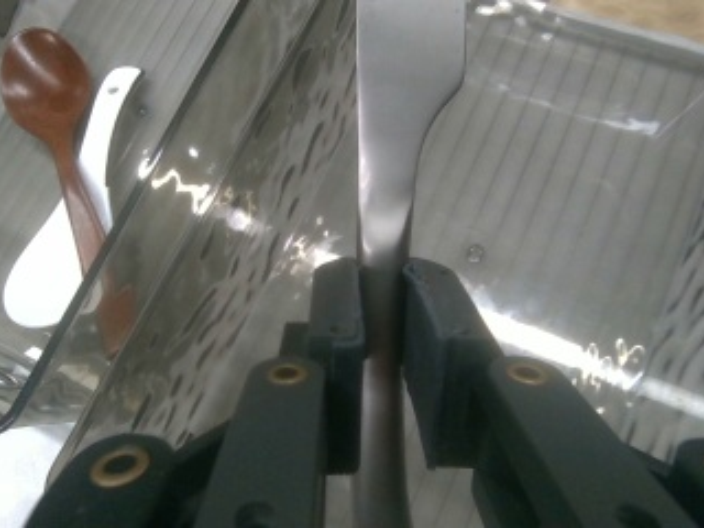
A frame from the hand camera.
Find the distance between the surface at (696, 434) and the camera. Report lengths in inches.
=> 5.4 inches.
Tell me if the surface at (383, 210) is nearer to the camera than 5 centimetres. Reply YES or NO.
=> NO.
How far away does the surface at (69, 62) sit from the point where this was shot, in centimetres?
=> Close to 22.8 centimetres.
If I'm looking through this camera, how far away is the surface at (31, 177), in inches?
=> Maybe 9.2 inches.
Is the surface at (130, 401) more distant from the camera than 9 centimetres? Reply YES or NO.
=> YES.
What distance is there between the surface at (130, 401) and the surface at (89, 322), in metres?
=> The distance is about 0.026 metres.
